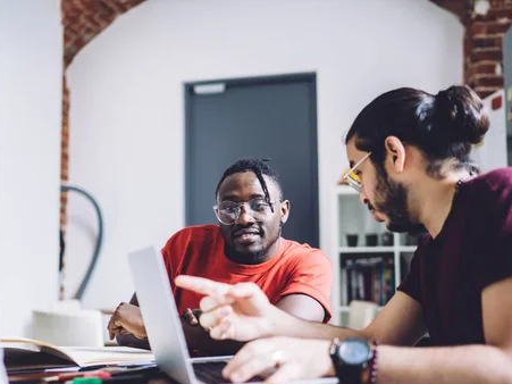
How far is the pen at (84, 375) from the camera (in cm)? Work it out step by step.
Edge pixels: (43, 378), (111, 373)
Real span across the view ≈ 13.1 cm
Apparent span = sqrt((111 - 43)^2 + (378 - 373)^2) = 68 px
Focal length ≈ 600 px
Depth = focal length * real span / apparent span = 600 * 13.1 / 68 = 115.6 cm
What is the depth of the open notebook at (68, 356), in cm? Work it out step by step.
Edge pixels: (3, 354), (153, 354)
Real span across the view ≈ 32.6 cm
Apparent span = 153 - 3 = 150 px
Depth = focal length * real span / apparent span = 600 * 32.6 / 150 = 130.4 cm
